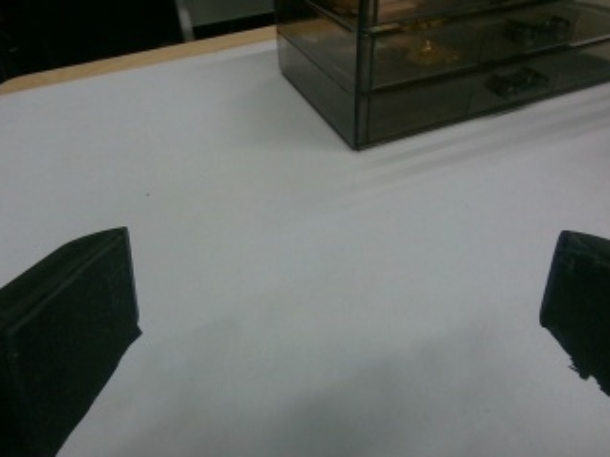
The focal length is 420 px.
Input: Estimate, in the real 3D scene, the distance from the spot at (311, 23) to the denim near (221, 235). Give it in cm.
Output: Denim not found.
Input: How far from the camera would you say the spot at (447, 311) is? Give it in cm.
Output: 16.8
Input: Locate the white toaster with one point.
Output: No white toaster in view.
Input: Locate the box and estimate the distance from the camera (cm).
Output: (469, 65), 24.3 cm
